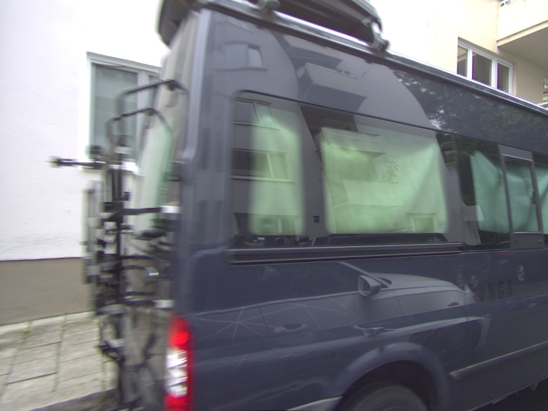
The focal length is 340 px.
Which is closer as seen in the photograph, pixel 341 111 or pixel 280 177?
pixel 280 177

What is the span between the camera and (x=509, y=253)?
6.41 feet

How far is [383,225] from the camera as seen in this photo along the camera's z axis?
1.55m

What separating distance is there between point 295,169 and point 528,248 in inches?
71.6

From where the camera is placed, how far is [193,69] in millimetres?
1192

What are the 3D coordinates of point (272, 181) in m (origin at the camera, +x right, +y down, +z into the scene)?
(-0.01, -0.09, 1.33)

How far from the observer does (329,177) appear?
1489 millimetres

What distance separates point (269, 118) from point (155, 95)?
0.57 meters

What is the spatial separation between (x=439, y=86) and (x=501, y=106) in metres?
0.63

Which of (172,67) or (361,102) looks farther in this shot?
(361,102)

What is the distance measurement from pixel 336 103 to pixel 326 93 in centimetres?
7

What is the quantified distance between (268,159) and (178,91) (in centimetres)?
42

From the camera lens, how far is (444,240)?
5.73 feet

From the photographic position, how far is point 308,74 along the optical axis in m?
1.45

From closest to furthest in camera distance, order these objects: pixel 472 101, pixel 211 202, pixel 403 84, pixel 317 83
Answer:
pixel 211 202 < pixel 317 83 < pixel 403 84 < pixel 472 101

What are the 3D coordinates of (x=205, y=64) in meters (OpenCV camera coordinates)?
(-0.25, -0.50, 1.25)

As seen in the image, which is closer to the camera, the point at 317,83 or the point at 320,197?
the point at 320,197

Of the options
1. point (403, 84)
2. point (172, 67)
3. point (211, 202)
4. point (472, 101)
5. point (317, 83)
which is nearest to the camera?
point (211, 202)

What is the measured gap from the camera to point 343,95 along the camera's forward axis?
1.56 metres

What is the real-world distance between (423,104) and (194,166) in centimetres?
133

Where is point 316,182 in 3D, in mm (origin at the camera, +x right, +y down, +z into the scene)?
(202, -107, 1605)

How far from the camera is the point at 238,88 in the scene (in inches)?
50.6

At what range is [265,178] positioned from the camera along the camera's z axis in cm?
134
